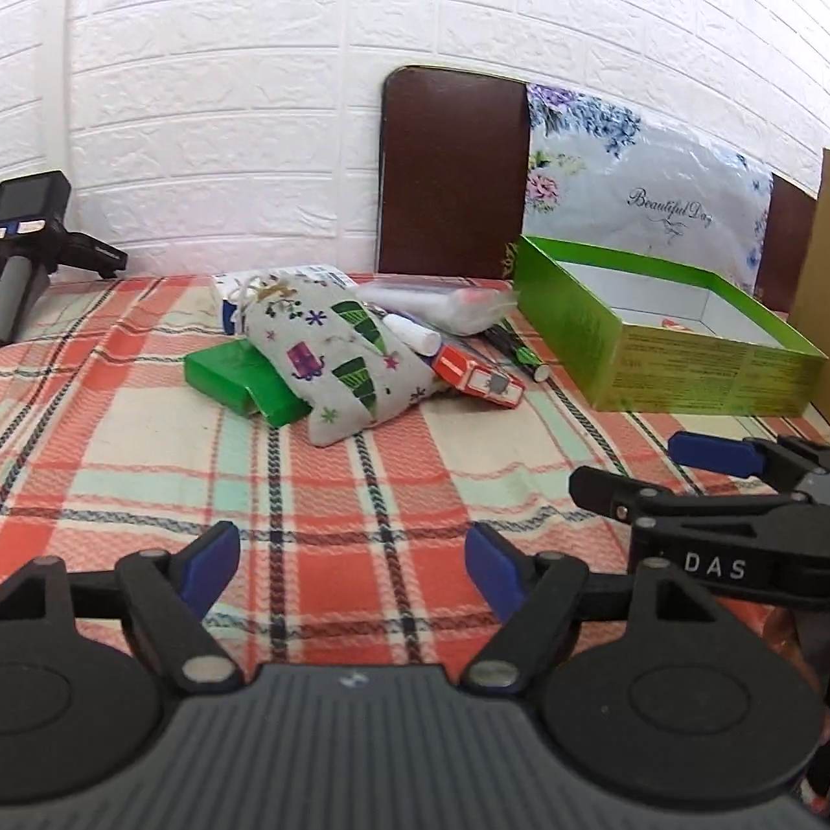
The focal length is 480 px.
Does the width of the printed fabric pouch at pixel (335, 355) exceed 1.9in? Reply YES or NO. YES
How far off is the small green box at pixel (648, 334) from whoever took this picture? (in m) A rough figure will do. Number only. 0.27
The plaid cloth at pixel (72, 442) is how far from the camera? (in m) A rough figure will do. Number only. 0.25
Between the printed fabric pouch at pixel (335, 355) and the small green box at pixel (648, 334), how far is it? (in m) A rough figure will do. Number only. 0.20
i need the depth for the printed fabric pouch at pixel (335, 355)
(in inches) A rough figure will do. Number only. 11
